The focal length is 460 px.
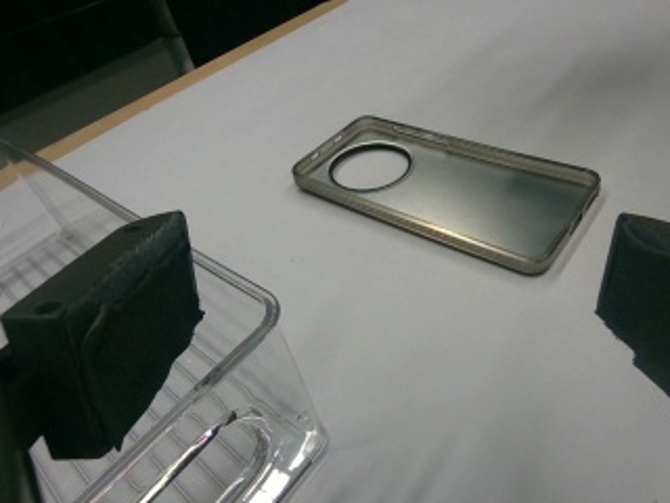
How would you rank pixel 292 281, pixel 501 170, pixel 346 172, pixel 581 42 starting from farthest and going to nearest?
pixel 581 42
pixel 346 172
pixel 501 170
pixel 292 281

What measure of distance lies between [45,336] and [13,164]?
0.264 meters

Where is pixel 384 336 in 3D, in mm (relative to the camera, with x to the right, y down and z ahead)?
(22, 38, 200)

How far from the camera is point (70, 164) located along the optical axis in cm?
40.1

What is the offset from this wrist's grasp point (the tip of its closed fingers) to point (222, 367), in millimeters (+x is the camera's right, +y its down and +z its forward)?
(-46, 27, 6)

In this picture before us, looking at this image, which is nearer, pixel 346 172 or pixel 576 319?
pixel 576 319

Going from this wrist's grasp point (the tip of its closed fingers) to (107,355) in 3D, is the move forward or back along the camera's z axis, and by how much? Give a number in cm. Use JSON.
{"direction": "back", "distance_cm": 4.1}

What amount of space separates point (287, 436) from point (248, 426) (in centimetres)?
2.5

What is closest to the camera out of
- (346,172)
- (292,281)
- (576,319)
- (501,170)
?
(576,319)

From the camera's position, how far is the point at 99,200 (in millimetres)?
193

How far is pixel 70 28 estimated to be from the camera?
1654 mm

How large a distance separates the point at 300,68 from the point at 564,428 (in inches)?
16.14

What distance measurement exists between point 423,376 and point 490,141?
0.182m

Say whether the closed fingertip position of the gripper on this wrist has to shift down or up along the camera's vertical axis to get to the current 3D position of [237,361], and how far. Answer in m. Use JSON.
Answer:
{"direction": "down", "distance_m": 0.026}

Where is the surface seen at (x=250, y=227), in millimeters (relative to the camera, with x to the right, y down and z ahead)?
(-51, -15, 280)

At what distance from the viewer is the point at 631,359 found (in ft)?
0.550

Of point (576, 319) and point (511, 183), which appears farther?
point (511, 183)

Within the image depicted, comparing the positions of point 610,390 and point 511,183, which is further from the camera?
point 511,183

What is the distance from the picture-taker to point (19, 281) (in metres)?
0.282

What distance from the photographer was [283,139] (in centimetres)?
35.4

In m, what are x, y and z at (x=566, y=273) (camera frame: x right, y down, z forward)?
(0.108, 0.010, 0.204)

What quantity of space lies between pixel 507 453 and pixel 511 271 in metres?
0.088

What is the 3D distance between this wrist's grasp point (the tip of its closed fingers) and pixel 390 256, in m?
0.126

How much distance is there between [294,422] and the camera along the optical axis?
151mm

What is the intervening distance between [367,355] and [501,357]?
56mm

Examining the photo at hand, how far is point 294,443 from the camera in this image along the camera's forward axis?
156 mm

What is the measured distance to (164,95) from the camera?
1.778ft
